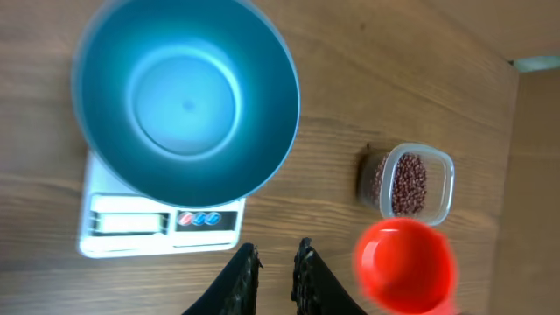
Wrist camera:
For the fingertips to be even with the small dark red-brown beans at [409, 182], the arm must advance 12.2 inches.
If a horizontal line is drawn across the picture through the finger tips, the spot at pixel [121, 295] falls below it.
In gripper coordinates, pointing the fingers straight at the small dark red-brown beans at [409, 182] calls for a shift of 7.9 inches to the right and 6.1 inches down.
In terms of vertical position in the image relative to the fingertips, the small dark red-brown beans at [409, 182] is further up.
